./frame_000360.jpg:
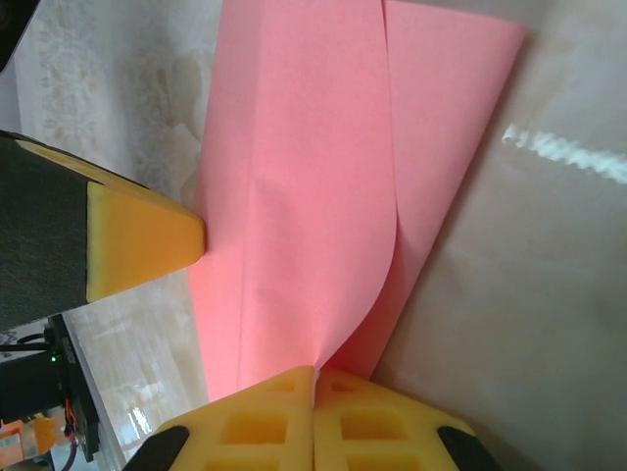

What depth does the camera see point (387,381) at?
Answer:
~8.1 cm
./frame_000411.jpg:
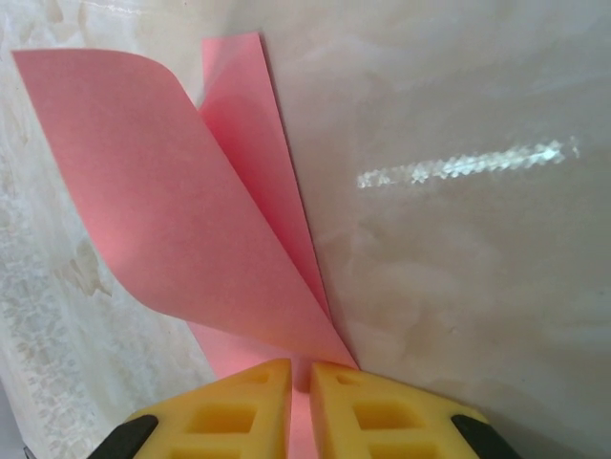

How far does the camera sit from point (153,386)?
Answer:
~16.3 cm
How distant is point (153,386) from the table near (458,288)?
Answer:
~14.8 cm
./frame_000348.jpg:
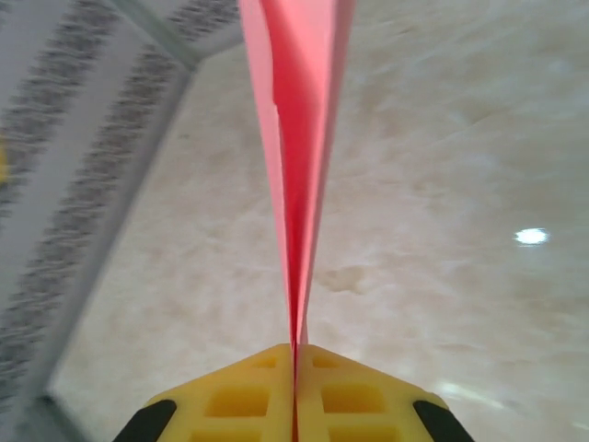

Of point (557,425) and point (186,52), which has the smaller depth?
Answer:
point (557,425)
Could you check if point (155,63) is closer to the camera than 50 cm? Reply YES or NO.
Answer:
NO
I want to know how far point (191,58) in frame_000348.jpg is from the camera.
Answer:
~76.9 cm
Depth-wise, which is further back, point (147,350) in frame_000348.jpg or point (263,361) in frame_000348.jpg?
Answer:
point (147,350) in frame_000348.jpg
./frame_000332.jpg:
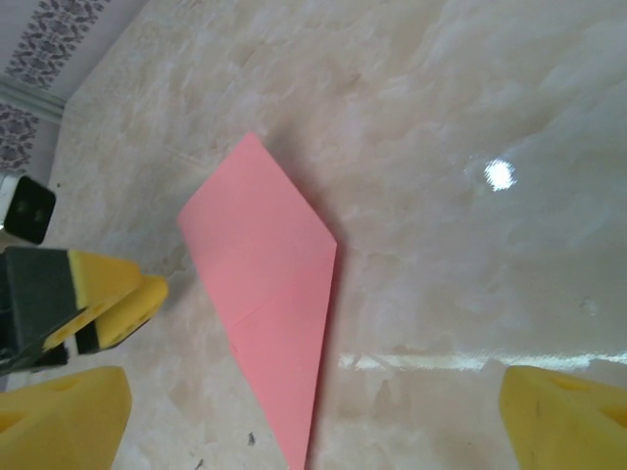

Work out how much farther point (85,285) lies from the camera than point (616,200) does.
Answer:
~5.8 cm
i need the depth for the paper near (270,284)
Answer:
~23.4 cm
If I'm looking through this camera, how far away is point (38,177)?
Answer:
~73.5 cm
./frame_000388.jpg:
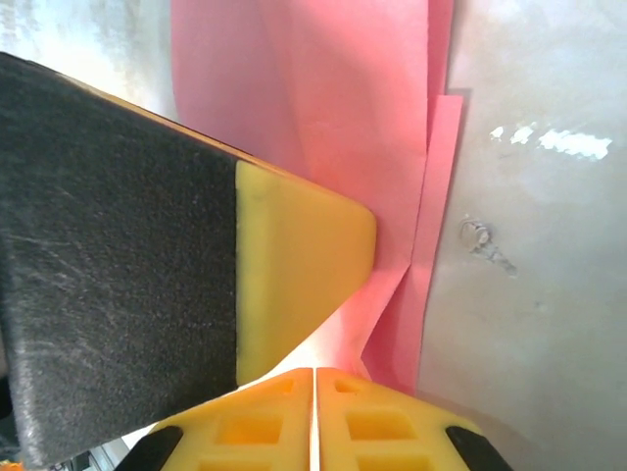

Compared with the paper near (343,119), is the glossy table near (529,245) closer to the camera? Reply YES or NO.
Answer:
YES
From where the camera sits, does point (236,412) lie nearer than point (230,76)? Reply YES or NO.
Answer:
YES
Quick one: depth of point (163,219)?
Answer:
~4.7 cm
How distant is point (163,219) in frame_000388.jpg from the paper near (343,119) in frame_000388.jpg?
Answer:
~5.3 cm
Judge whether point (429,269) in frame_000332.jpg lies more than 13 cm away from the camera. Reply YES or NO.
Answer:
YES
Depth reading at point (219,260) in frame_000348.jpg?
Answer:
~46.1 cm
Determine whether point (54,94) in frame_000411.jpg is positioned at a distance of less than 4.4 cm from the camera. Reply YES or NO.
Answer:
NO
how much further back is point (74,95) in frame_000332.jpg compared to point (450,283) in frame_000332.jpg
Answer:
~56.3 cm
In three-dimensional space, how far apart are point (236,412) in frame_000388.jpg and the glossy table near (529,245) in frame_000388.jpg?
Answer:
~5.9 cm
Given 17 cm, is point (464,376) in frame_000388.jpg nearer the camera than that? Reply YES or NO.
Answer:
YES
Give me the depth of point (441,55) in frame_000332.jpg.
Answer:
~20.5 cm
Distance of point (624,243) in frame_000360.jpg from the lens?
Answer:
~4.8 cm
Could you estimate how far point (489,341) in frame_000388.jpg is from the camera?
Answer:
~7.3 cm
